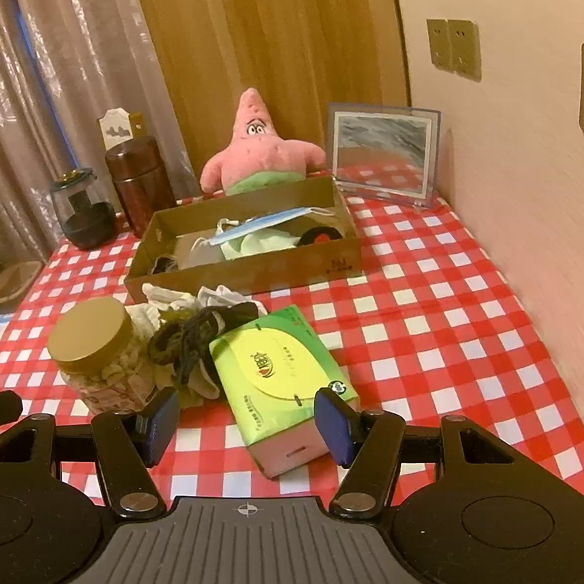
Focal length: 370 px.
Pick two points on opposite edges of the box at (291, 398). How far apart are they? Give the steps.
Real size ≈ 14.3 cm
Opposite edges: (255, 320), (318, 456)
Apparent size = √((318 - 255)² + (456 - 320)²) = 150 px
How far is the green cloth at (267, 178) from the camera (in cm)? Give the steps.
Real size ≈ 12.6 cm
Opposite edges: (230, 186), (297, 172)
Apparent size = √((297 - 230)² + (186 - 172)²) = 68 px
Depth = focal length · real size / apparent size = 370 · 12.6 / 68 = 68.6 cm
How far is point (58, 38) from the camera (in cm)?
118.6
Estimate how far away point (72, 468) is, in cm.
37.1
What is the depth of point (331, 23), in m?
0.56
